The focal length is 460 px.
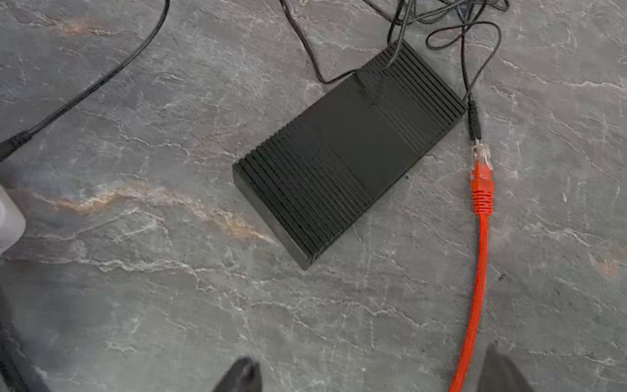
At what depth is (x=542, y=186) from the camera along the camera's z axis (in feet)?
1.002

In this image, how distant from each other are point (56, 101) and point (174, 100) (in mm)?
67

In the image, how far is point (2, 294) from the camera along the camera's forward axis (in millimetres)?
264

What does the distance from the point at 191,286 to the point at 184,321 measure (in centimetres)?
1.7

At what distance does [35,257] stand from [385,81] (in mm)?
215

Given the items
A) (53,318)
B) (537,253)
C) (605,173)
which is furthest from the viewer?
(605,173)

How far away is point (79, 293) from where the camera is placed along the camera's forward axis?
0.875 feet

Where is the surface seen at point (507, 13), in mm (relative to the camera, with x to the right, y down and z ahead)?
(161, -142, 346)

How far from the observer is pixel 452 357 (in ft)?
0.889

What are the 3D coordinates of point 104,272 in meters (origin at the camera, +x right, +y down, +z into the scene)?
(-0.109, 0.035, 0.270)

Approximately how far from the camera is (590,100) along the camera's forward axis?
32.9cm

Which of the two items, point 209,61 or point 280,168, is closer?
point 280,168

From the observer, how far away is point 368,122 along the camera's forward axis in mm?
278

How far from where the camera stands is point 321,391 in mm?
262

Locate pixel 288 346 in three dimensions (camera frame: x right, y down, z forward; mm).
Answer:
(-11, 74, 267)

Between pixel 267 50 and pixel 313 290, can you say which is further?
pixel 267 50

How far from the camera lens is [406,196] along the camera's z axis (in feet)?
0.969

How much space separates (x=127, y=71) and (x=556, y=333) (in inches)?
12.20

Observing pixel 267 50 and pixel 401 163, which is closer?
pixel 401 163

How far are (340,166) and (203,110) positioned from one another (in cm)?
9.8

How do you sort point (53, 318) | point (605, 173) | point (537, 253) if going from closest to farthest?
point (53, 318) → point (537, 253) → point (605, 173)

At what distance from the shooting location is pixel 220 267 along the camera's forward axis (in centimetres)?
27.5

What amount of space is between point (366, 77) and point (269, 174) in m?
0.087
